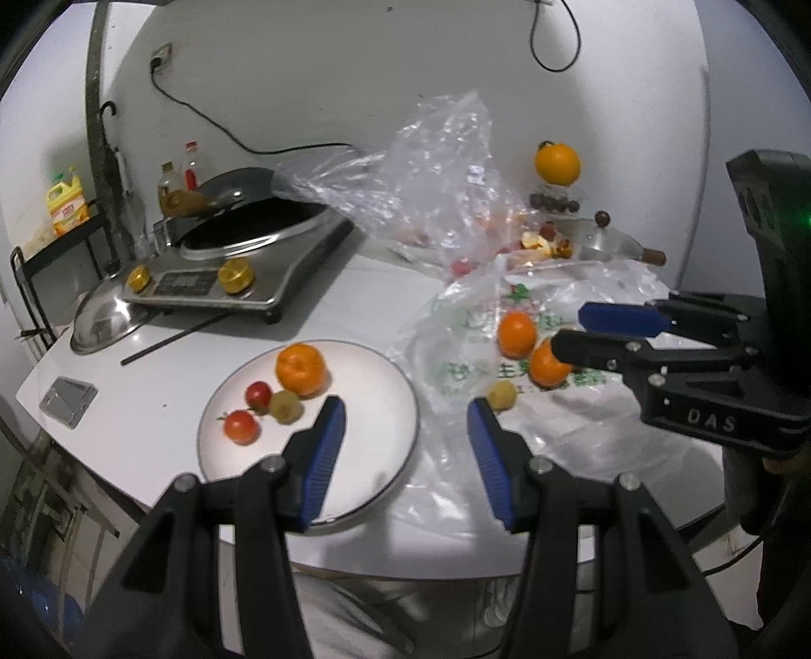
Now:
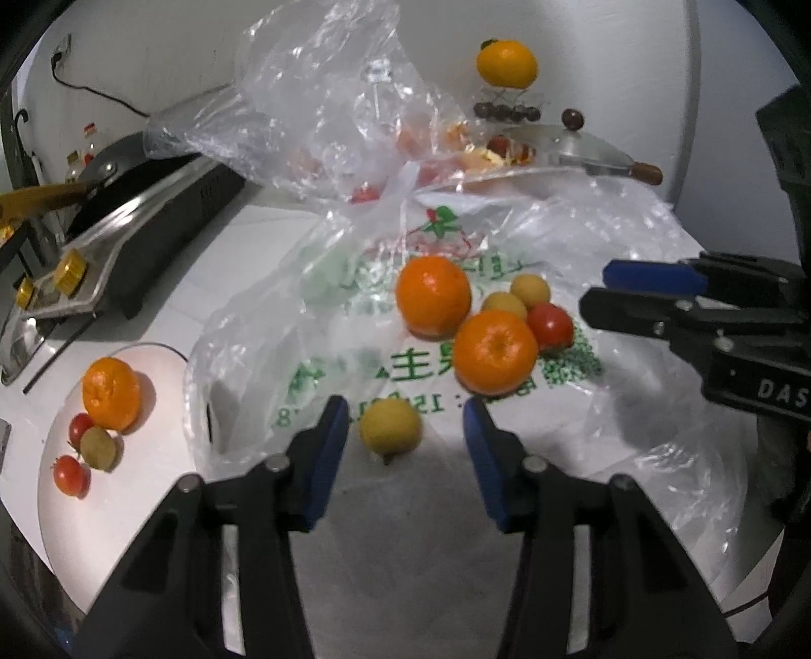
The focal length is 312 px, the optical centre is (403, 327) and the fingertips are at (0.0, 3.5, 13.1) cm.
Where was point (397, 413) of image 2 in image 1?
[507, 386]
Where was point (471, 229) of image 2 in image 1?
[535, 298]
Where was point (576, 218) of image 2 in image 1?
[595, 292]
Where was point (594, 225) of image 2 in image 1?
[606, 296]
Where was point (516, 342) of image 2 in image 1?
[559, 363]
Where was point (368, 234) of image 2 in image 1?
[477, 297]
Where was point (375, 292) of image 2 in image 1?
[480, 331]
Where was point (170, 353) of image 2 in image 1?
[358, 349]
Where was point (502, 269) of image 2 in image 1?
[551, 324]
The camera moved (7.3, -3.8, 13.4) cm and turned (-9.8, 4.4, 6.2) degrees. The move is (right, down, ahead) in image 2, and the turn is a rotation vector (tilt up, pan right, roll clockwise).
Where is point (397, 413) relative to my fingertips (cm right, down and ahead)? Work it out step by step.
Same point in image 1: (507, 386)
Lens distortion: small
Without the rotation = (507, 386) rotated by (9.8, -4.4, -6.2) degrees = (482, 321)
Parallax in y = 321 - 413 = -92 px
Pixels from centre = 321 - 327 = -6 px
Depth = (focal length * move down - pixels from centre * move ahead) / parallax = (312 * (-3.8) - (-6) * 13.4) / (-92) = (-1185.6 - (-80.4)) / (-92) = -1105.2 / (-92) = 12.0 cm
Right of the camera = (x - centre x) * depth / focal length = (397 - 403) * 12.0 / 312 = -0.2 cm
Down from the camera = (y - centre y) * depth / focal length = (413 - 327) * 12.0 / 312 = 3.3 cm
Offset = (right, down, depth) - fingertips = (-0.2, 3.3, 12.0) - (0.0, 3.5, 13.1) = (-0.2, -0.2, -1.1) cm
If I closed now, would that point be between the fingertips? yes
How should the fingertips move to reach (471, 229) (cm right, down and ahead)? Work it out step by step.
Same point in image 1: (535, 298)
Lens distortion: too large to triangulate
Depth: about 19.4 cm
Right of the camera: about 4.4 cm
Down from the camera: about -6.4 cm
Offset = (right, down, depth) - fingertips = (4.4, -6.4, 19.4) - (0.0, 3.5, 13.1) = (4.4, -9.9, 6.3) cm
If I closed now, would that point be between the fingertips? no
